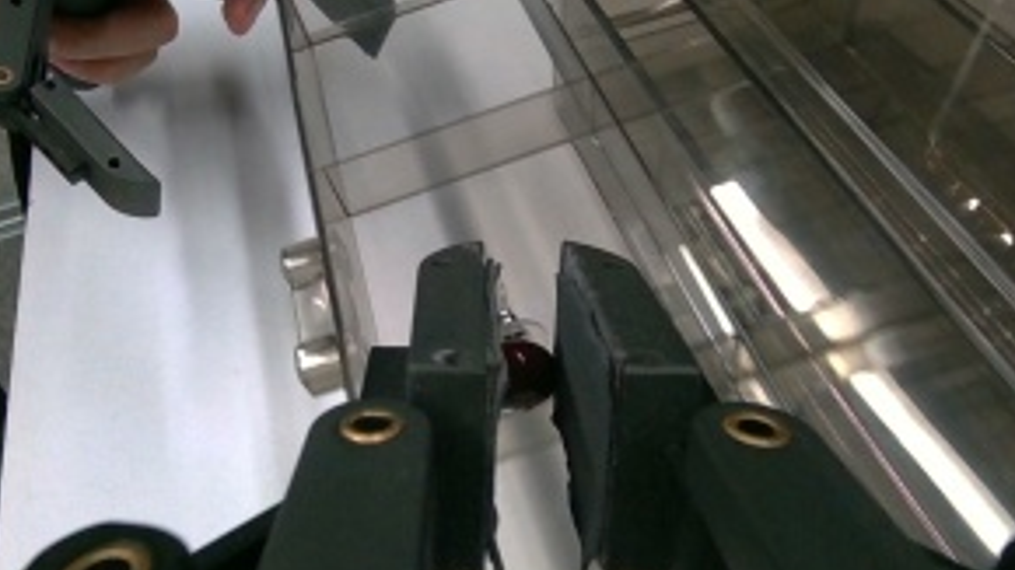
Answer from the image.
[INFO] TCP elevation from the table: 11.2 centimeters
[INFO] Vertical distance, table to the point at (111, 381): 0.0 centimeters
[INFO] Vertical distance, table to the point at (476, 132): 8.2 centimeters
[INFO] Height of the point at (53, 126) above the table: 8.2 centimeters
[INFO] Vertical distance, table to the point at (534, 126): 7.8 centimeters
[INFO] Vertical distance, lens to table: 20.5 centimeters
